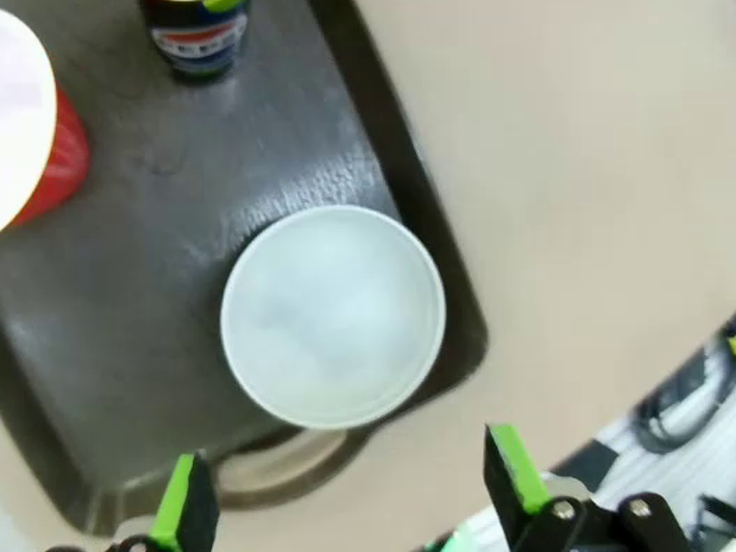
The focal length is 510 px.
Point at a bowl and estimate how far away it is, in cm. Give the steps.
Position in the image: (334, 317)
Opposite edges: (332, 206), (332, 429)
Apparent size = 429 - 206 = 223 px
True size ≈ 12.2 cm
Depth = focal length × true size / apparent size = 510 × 12.2 / 223 = 27.9 cm
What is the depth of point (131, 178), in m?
0.281
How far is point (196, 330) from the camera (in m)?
0.297
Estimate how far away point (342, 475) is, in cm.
32.2
